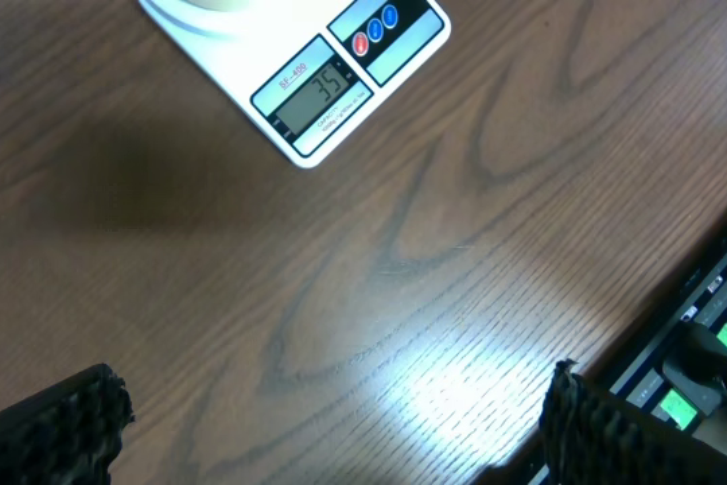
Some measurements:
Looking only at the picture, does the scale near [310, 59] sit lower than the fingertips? no
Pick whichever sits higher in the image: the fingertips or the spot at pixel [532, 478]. the fingertips
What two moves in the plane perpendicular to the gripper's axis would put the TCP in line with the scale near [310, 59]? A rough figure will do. left by 2 centimeters / up by 5 centimeters
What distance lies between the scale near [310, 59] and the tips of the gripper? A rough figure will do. about 26 centimeters
